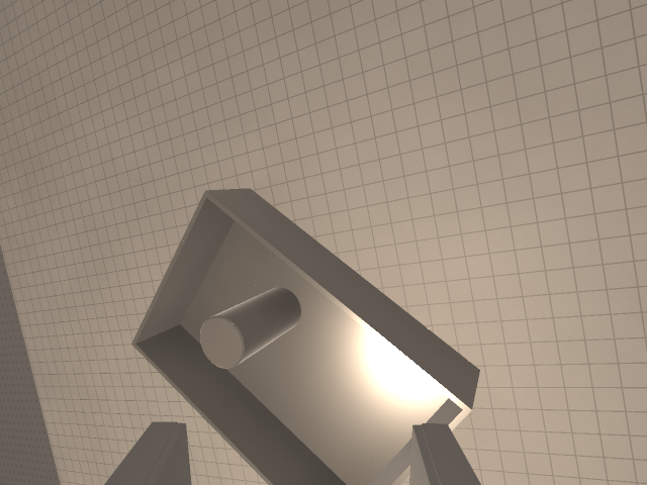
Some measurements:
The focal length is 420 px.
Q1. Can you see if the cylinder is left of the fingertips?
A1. yes

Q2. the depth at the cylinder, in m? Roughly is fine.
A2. About 0.21 m.

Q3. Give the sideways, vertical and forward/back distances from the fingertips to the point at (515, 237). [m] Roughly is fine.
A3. 0.10 m right, 0.04 m up and 0.10 m forward in the hand's frame.

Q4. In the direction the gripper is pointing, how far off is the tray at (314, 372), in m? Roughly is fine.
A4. Something like 0.14 m.

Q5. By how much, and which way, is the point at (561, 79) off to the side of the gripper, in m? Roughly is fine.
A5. It's 0.11 m right.

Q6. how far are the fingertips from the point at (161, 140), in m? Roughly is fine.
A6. I'd put it at 0.24 m.

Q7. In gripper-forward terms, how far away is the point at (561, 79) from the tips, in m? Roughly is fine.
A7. Close to 0.10 m.

